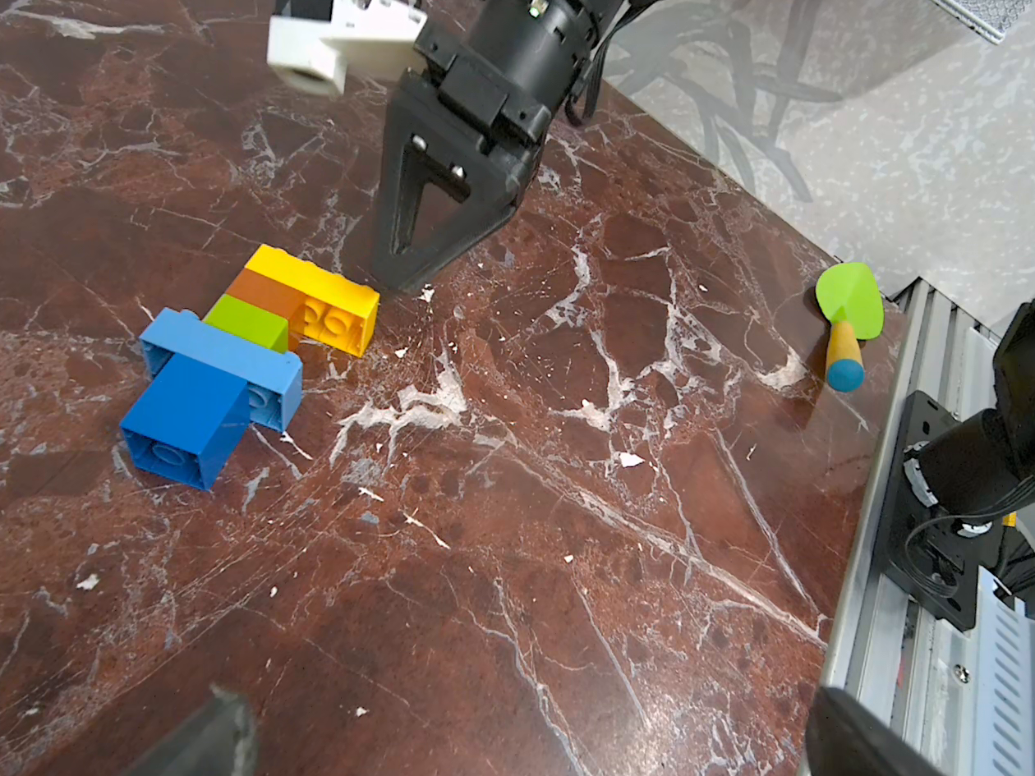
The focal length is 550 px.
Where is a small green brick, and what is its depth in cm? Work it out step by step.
Location: (238, 317)
Edges: (213, 307), (287, 338)
Apparent size = √((287 - 213)² + (338 - 307)²) = 80 px
True size ≈ 3.6 cm
Distance = focal length · true size / apparent size = 550 · 3.6 / 80 = 24.8 cm
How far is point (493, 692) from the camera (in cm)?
24.2
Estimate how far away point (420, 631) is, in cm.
24.5
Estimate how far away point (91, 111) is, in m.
0.337
